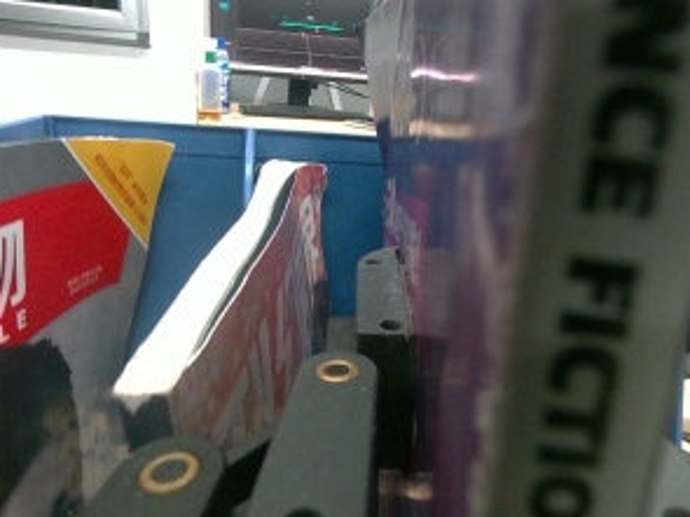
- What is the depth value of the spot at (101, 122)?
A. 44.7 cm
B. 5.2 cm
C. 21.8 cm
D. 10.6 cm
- C
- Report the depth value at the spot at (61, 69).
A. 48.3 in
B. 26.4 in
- A
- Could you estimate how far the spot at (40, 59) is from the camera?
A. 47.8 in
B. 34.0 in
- A
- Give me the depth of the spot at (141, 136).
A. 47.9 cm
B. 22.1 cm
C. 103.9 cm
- B
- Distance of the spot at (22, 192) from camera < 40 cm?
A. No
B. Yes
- B
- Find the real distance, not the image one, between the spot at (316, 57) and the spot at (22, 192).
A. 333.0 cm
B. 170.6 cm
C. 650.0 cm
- B
